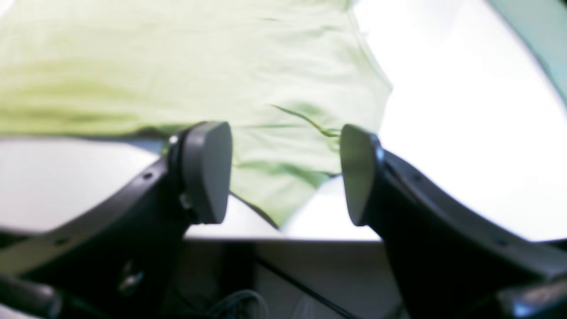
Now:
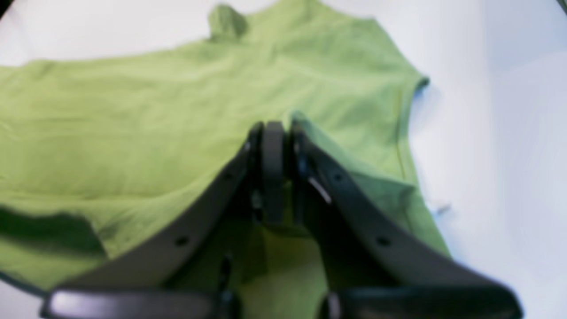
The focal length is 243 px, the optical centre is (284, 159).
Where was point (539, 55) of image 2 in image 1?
out of view
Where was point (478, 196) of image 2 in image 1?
[392, 30]
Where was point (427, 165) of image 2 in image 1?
[367, 19]
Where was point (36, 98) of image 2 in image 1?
out of view
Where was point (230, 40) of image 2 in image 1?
out of view
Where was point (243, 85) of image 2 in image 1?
out of view
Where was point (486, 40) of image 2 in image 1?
out of view
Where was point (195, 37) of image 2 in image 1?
out of view
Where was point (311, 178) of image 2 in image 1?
on the gripper
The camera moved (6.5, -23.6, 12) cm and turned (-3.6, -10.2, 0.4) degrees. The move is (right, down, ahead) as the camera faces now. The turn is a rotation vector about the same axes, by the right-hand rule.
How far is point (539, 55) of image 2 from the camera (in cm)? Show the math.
Same point in image 1: out of view, so can't triangulate
Depth ≈ 23.2 cm
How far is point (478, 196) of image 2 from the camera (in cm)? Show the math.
Same point in image 1: (392, 30)
Lens distortion: small
With the camera's turn undone = (392, 30) rotated by (3.6, 10.2, -0.4) degrees = (454, -7)
Shift in y = -7 − 196 = -203 px
Pixels from centre = -7 − 159 = -166 px
Depth = (focal length × move down − pixels from centre × move ahead) / shift = (243 × (-23.6) − (-166) × 12) / (-203) = (-5734.8 − (-1992)) / (-203) = -3742.8 / (-203) = 18.4 cm
